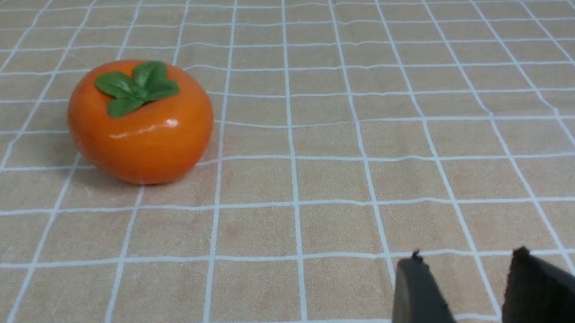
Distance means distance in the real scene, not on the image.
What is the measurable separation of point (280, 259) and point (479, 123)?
0.19 metres

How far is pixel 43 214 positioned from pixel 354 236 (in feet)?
0.60

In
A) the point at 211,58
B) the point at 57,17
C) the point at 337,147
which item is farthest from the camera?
the point at 57,17

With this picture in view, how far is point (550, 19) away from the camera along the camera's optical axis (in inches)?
18.84

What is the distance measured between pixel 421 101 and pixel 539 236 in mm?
138

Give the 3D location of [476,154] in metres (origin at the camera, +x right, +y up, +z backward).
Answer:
(0.125, 0.004, -0.334)

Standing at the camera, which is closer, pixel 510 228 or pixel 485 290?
pixel 485 290

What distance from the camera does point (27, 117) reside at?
366 millimetres

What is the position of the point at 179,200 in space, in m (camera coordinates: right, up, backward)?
(-0.066, -0.024, -0.301)

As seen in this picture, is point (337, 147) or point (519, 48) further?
point (519, 48)

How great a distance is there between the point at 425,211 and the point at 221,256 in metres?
0.12

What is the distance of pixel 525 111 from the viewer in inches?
14.57

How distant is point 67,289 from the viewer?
9.98 inches

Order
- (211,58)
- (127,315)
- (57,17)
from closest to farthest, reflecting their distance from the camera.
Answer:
(127,315) < (211,58) < (57,17)

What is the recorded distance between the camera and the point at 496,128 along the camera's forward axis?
354mm

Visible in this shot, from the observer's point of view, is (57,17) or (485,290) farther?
(57,17)

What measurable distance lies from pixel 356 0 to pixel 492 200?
0.948ft

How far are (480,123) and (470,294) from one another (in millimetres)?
149

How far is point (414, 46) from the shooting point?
1.458 feet

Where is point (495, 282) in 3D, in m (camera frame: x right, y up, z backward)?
(0.107, -0.063, -0.259)

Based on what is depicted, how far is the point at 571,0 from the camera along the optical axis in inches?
20.04

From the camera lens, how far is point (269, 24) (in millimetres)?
478

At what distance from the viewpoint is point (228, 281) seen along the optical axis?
0.26m
